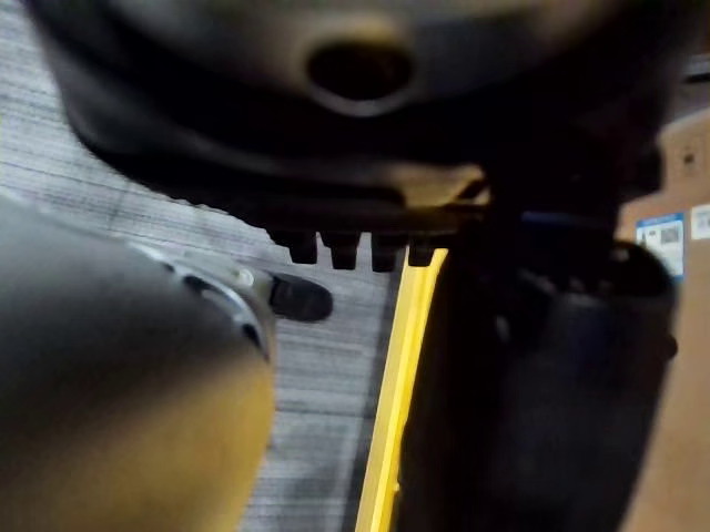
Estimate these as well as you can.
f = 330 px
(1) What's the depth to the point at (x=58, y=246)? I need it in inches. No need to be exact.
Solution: 2 inches
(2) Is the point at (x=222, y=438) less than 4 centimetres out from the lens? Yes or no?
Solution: no
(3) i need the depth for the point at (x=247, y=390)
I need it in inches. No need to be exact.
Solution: 4 inches
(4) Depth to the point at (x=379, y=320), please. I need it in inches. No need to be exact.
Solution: 25 inches
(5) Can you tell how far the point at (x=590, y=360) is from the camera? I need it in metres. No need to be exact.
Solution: 0.04 metres
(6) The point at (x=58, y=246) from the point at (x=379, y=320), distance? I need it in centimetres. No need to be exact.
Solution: 60 centimetres
